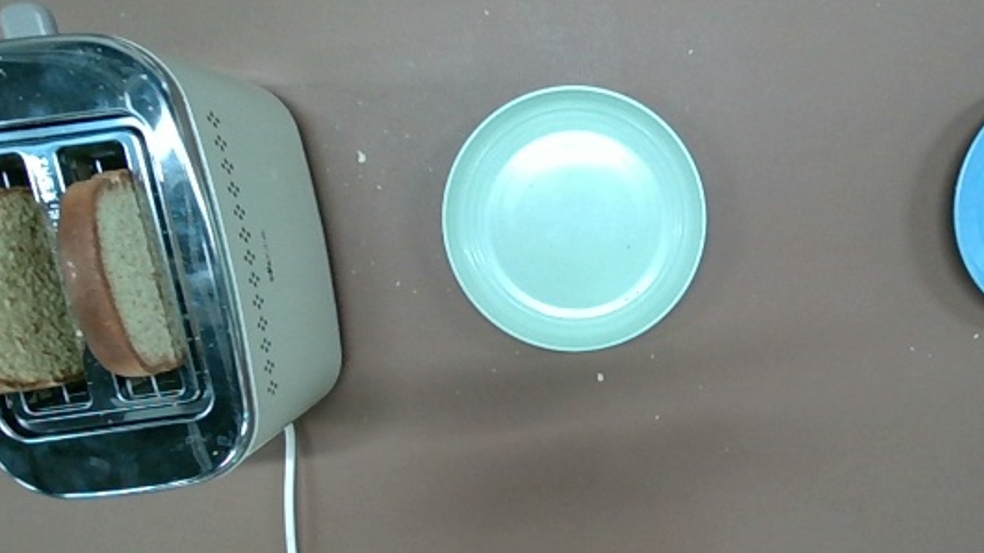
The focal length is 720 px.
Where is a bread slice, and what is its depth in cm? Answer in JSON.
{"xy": [112, 266], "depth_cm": 34.5}
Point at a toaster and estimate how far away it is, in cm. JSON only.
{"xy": [91, 104], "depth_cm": 36.4}
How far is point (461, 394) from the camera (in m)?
0.586
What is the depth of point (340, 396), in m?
0.583
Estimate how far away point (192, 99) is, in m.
0.387
